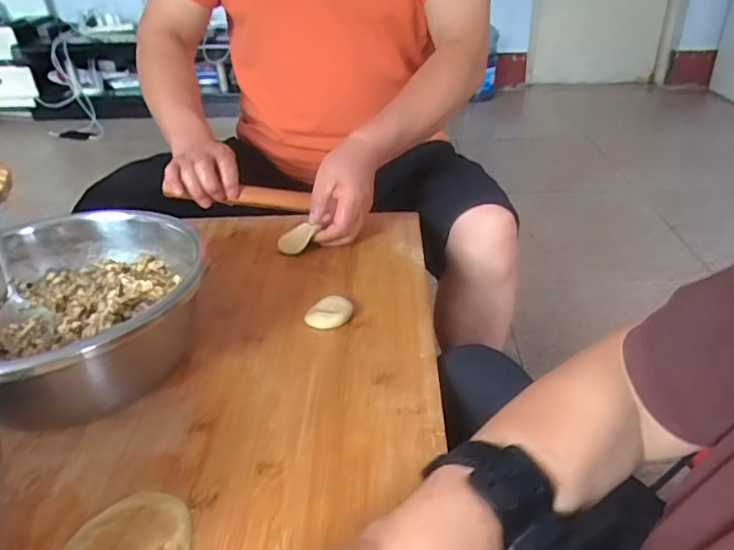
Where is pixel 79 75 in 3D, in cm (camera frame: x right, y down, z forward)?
(-123.0, -86.0, 247.1)

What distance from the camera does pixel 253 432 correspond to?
17.82 inches

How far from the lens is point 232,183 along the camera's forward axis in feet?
2.402

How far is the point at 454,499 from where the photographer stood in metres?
0.275

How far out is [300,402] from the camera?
479 millimetres

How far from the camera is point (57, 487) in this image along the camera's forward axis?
1.392 feet

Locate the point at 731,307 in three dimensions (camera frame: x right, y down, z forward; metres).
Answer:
(0.177, 0.016, 0.253)

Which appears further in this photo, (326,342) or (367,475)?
(326,342)

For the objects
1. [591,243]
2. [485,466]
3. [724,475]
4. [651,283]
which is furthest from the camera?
[591,243]

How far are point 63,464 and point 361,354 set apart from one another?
0.253m

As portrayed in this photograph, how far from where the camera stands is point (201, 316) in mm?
571

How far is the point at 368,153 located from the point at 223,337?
0.275m

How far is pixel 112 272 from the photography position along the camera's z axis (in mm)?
582

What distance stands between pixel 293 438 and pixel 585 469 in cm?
23.7

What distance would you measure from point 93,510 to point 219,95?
2.368 meters

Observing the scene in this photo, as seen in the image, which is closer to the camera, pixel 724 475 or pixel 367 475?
pixel 724 475

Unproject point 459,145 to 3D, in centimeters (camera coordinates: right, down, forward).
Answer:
(38.0, -52.9, 221.2)

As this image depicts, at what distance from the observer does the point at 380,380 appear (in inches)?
19.46

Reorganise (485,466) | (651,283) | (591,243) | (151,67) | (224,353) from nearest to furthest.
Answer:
(485,466) < (224,353) < (151,67) < (651,283) < (591,243)

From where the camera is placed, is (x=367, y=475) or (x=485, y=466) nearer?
(x=485, y=466)

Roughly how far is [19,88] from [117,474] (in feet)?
8.420

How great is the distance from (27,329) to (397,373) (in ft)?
1.112

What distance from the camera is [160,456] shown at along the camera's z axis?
17.44 inches
